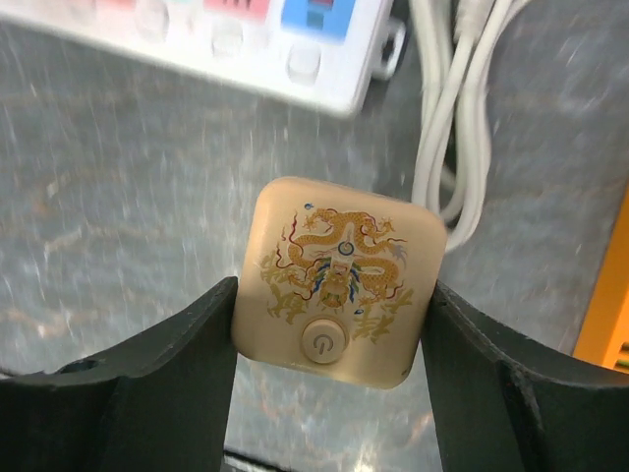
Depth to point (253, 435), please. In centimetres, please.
approximately 30.1 centimetres

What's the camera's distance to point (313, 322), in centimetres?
approximately 12.3 centimetres

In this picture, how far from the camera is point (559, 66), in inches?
approximately 8.4 inches

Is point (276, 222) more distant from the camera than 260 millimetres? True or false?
false

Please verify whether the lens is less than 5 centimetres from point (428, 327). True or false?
false

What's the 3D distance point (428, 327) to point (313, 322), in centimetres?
approximately 3.6 centimetres

